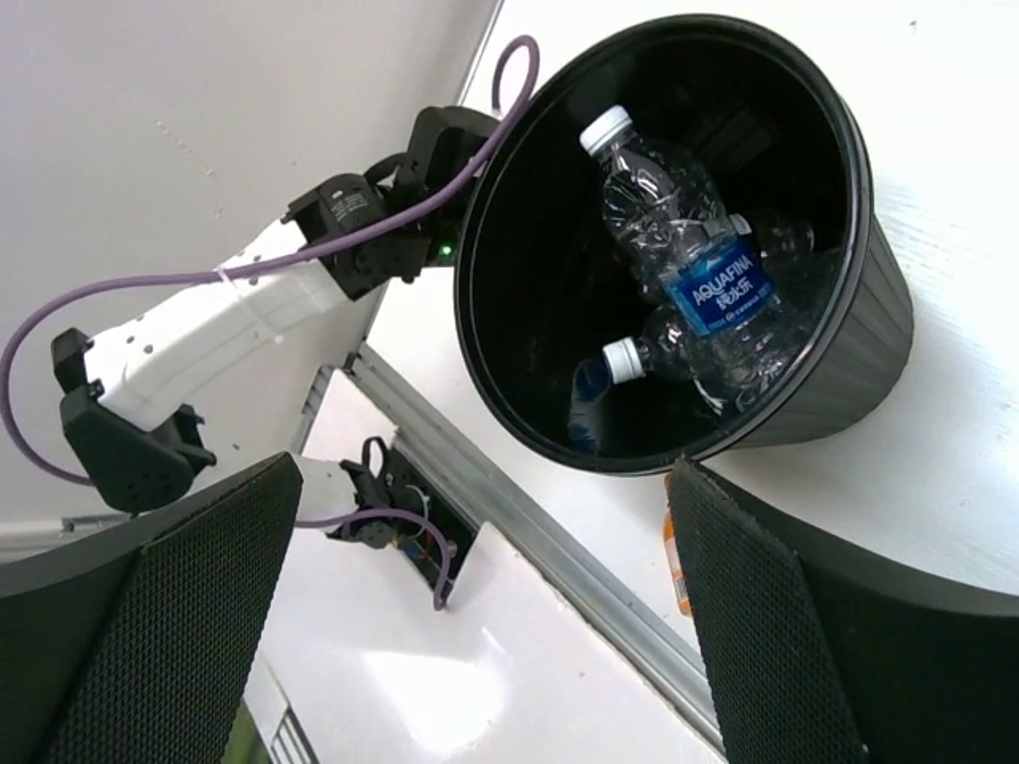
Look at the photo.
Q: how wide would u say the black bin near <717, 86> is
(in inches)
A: 9.3 inches
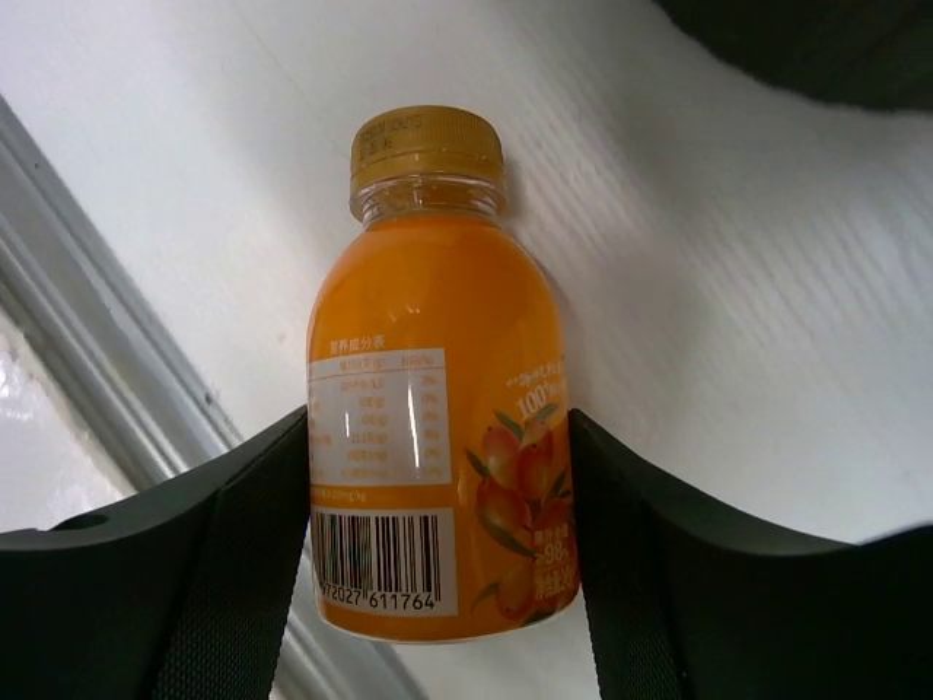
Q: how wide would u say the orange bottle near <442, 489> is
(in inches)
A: 2.1 inches
